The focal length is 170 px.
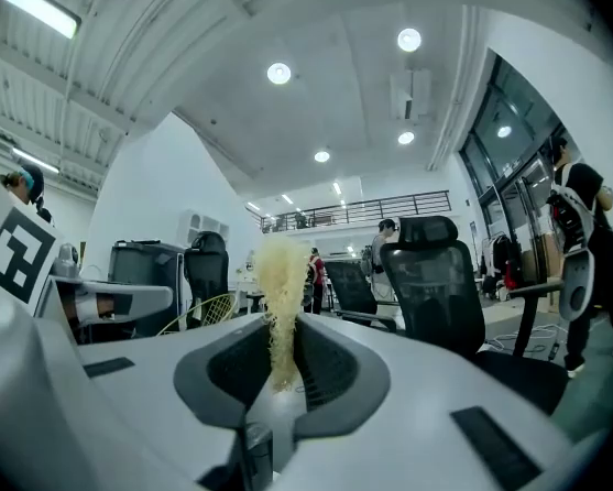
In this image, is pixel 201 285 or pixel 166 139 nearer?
pixel 201 285

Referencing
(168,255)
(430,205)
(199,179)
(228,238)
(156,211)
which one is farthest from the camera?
(430,205)

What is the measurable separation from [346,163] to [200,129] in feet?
17.044

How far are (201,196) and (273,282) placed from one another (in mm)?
3426

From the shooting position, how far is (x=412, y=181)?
5.156 metres

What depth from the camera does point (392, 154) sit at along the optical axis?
507.4cm

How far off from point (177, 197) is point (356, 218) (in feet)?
17.468

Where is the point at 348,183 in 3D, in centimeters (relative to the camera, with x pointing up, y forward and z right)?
(234.0, 602.7, 162.1)

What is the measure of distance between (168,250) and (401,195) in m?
6.325

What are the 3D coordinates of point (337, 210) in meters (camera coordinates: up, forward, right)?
(1.273, 6.059, 1.152)

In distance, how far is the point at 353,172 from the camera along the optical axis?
5.764m

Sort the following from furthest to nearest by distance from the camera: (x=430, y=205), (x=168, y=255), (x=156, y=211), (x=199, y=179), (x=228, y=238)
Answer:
(x=430, y=205) > (x=228, y=238) > (x=199, y=179) > (x=156, y=211) > (x=168, y=255)

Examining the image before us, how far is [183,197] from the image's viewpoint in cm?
229.4

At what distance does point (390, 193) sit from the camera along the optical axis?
5431mm

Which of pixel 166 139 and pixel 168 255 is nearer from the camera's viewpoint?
pixel 168 255

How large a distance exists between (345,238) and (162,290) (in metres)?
5.824

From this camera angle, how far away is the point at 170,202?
2.027 m

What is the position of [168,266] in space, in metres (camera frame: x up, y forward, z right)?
(-0.192, 1.077, -1.091)

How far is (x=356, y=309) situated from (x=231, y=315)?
76.9 cm

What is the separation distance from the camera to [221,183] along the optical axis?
3.329 metres

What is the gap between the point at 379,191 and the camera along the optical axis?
220.14 inches

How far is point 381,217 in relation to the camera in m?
5.442

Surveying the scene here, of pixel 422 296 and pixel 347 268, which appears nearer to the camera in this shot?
pixel 422 296
